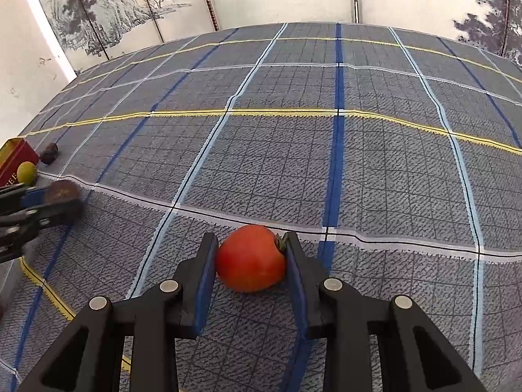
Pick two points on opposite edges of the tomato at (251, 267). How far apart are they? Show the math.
True size: about 3.1 cm
Edge pixels: (244, 225), (256, 292)
Size in pixels = sqrt((256 - 244)^2 + (292 - 225)^2) = 68 px
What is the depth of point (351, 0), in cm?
53.2
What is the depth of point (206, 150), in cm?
19.5
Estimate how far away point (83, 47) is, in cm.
118.6
